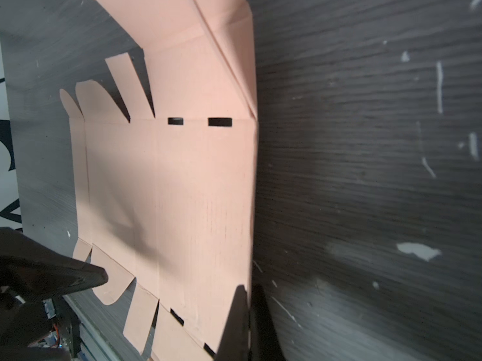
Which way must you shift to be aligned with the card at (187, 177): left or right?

Left.

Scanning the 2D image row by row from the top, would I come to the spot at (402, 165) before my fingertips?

Yes.

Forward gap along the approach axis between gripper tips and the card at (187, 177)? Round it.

~6 centimeters.

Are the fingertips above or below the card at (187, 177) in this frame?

Below.

